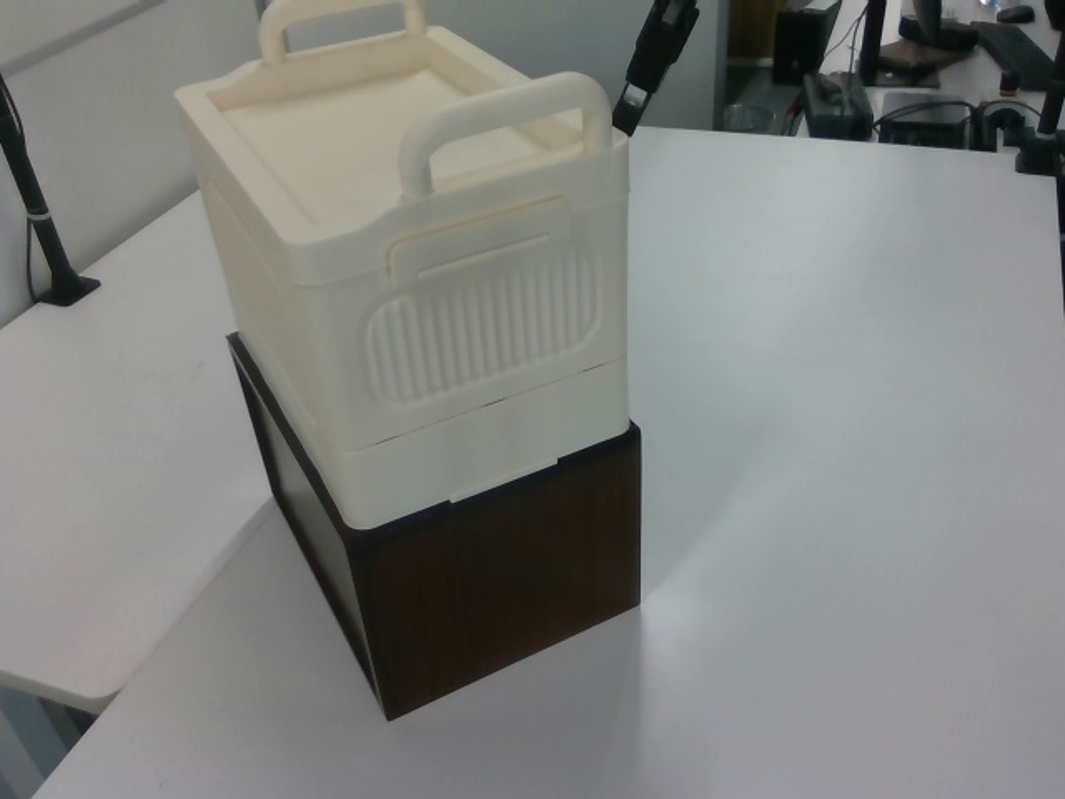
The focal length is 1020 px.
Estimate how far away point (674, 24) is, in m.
0.73
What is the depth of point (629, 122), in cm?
80.8
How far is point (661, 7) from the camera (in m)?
0.76
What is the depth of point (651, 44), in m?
0.75
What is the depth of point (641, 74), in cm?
77.8
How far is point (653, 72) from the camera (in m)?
0.78
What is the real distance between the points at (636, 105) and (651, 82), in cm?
2.7
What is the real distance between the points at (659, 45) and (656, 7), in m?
0.04
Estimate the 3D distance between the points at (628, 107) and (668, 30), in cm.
7.9
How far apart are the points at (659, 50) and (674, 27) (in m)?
0.02
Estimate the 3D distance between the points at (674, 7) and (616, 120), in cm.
10.0
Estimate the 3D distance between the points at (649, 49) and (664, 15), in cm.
2.7
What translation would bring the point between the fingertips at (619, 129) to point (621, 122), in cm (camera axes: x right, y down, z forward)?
0.0, -0.2, -1.4
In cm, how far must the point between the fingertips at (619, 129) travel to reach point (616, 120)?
1.4
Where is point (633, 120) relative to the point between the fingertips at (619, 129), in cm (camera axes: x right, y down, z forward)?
1.0, -0.4, -1.0
